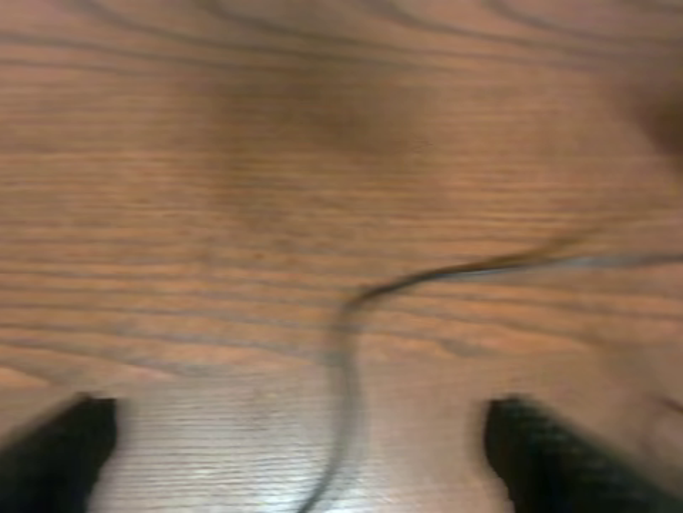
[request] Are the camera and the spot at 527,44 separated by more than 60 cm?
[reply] No.
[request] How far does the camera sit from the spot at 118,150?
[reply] 27.6 cm.
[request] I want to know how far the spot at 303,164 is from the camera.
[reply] 29.5 cm.
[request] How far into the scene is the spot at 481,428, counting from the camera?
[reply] 30.1 cm.
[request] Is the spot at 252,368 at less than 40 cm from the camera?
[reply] Yes.
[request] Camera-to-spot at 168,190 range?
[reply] 28.0 cm.
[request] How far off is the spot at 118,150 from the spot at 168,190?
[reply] 4.0 cm.
